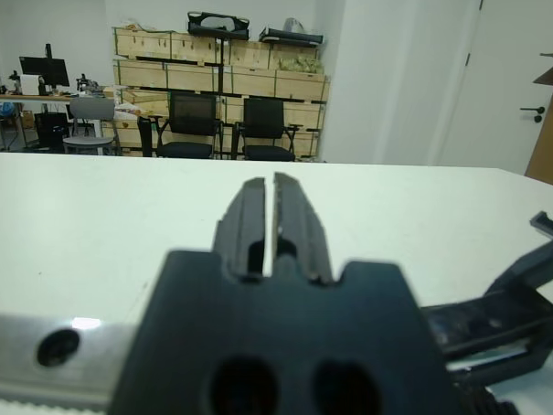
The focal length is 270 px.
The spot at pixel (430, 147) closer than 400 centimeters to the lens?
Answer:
Yes.
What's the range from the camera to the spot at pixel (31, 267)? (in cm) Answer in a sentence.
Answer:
The distance from the camera to the spot at pixel (31, 267) is 22.1 centimeters.
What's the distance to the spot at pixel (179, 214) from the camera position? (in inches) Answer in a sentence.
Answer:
The camera sees the spot at pixel (179, 214) at a depth of 13.6 inches.
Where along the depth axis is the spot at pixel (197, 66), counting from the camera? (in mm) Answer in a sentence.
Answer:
The spot at pixel (197, 66) sits 2659 millimeters from the camera.
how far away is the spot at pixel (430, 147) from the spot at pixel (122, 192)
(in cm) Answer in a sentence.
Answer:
The Euclidean distance from the spot at pixel (122, 192) to the spot at pixel (430, 147) measures 301.6 centimeters.
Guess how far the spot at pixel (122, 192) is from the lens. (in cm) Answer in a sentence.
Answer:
Along the camera's viewing axis, the spot at pixel (122, 192) is 39.9 centimeters out.
